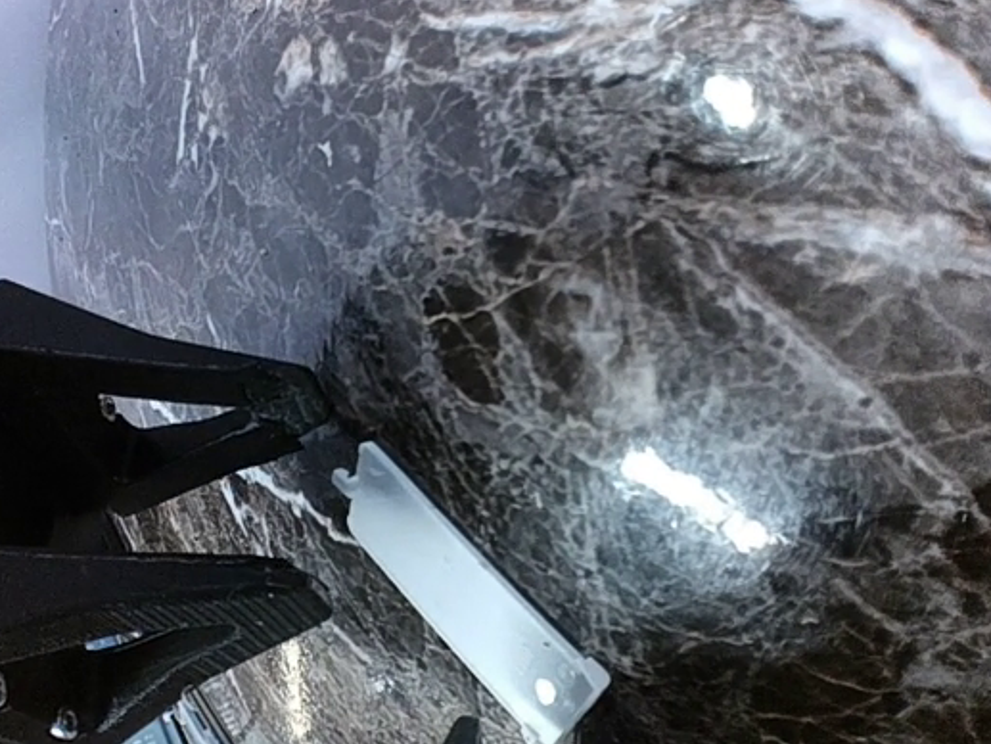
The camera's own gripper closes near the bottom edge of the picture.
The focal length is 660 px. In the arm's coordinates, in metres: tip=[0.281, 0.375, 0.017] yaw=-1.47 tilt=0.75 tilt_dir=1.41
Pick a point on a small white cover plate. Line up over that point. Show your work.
Small white cover plate: pixel (462, 591)
Where the gripper would land: (560, 718)
Gap right in the picture ≈ -0.020 m
Gap up in the picture ≈ 0.017 m
Picture right, in the arm's axes = (cos(yaw), sin(yaw)) = (cos(-1.47), sin(-1.47)) = (0.101, -0.995)
Picture up, in the arm's axes = (-sin(yaw), cos(yaw)) = (0.995, 0.101)
Move = gap right * picture right + gap up * picture up = -0.020 * (0.101, -0.995) + 0.017 * (0.995, 0.101) = (0.015, 0.022) m
Target = tip + move = (0.281, 0.375) + (0.015, 0.022) = (0.296, 0.397) m
Length of the move = sqrt(0.015^2 + 0.022^2) = 0.027 m
Lined up to begin with (within 0.02 m)? 0.027 >= 0.02, so no
